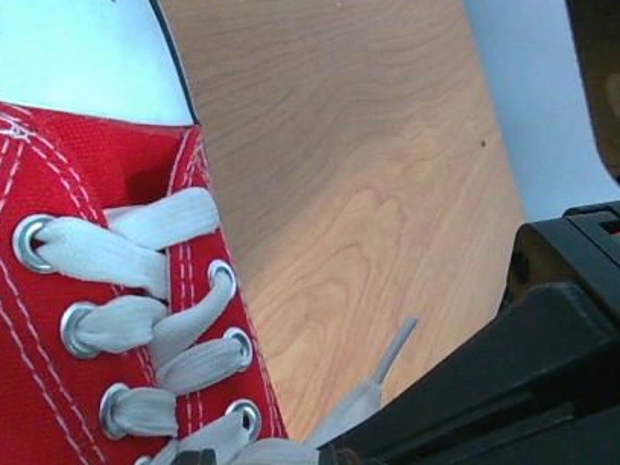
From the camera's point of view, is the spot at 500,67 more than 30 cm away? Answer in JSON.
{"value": true}
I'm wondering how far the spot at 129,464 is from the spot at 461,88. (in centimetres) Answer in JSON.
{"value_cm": 46.5}
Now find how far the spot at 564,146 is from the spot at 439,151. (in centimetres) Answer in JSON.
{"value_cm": 27.5}
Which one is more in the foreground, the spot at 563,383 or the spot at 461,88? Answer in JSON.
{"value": "spot at 563,383"}
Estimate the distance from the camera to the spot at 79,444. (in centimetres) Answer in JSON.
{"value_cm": 9.2}
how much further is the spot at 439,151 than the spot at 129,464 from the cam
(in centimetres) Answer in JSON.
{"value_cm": 33.0}
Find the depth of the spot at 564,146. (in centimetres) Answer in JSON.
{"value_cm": 64.2}
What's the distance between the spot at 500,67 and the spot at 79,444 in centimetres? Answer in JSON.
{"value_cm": 62.2}
